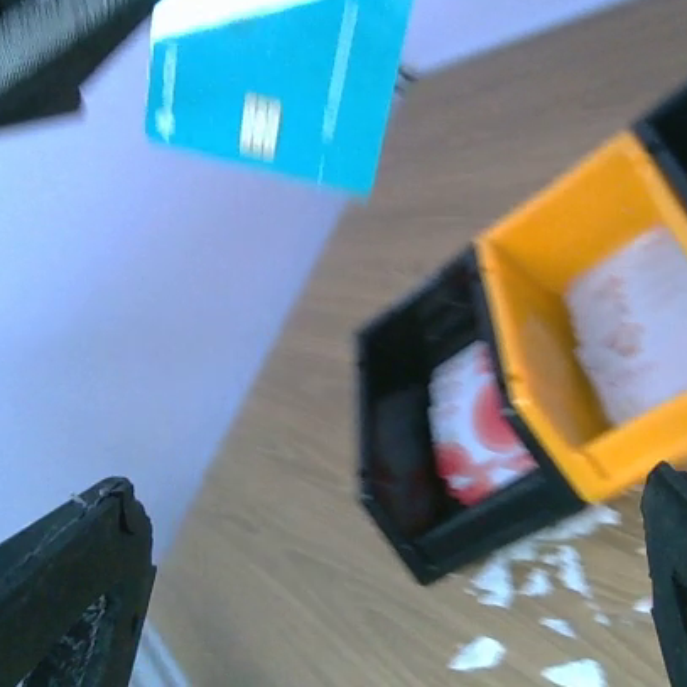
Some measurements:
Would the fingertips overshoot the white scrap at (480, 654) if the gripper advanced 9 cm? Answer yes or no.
no

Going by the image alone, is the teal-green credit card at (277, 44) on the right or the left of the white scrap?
left

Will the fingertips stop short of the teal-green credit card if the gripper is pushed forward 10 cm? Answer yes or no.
no

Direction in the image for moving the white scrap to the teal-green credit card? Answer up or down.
up

